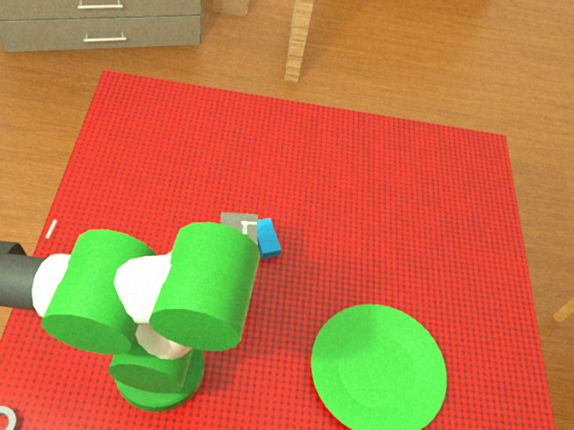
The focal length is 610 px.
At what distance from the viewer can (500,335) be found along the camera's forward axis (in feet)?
3.657

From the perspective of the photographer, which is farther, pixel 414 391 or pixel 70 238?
pixel 70 238

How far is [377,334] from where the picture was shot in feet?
3.540

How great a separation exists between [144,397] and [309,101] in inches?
59.74

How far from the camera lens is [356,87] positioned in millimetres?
2325

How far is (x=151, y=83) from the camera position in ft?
4.450

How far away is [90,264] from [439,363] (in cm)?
63.0

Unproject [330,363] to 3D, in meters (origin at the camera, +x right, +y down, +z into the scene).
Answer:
(0.075, 0.252, 1.031)

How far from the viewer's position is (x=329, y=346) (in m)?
1.045

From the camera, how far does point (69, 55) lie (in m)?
2.214

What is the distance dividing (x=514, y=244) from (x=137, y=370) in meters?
0.799

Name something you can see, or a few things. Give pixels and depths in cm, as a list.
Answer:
- block [267, 240]: 113.9 cm
- plate [378, 369]: 104.1 cm

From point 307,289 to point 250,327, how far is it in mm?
130

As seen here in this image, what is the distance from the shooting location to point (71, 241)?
1.106m

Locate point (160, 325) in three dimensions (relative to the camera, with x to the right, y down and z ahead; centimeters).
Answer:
(-14.6, 12.8, 70.3)

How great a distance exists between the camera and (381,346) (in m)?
1.066
